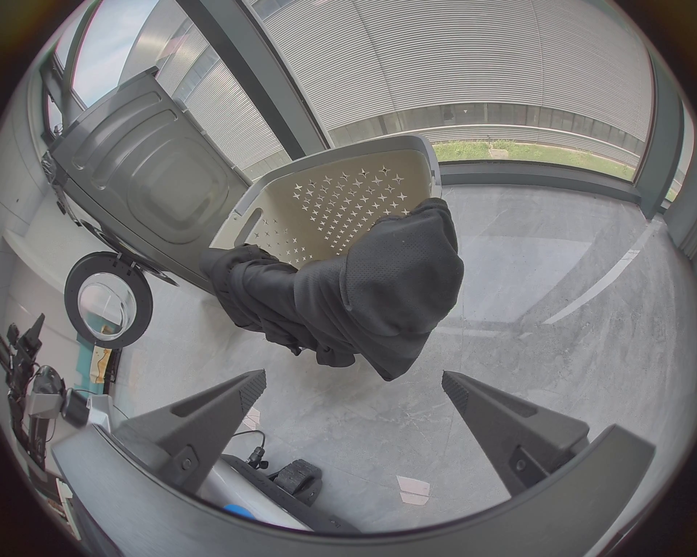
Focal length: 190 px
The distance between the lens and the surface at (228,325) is 0.713 m.
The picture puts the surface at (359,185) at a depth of 0.339 m.
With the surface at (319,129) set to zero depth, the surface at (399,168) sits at -0.303 m.
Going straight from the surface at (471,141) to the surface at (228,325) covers 1.185 m.
